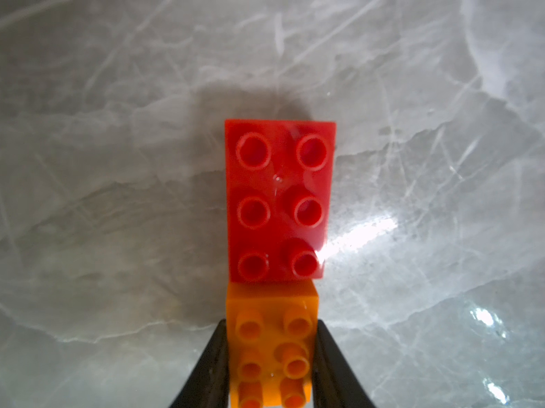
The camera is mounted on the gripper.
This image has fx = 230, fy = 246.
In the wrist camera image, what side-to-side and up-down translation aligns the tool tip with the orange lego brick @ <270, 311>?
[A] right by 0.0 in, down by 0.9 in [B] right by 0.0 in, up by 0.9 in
[B]
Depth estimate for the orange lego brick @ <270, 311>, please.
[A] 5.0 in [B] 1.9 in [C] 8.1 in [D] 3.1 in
[D]
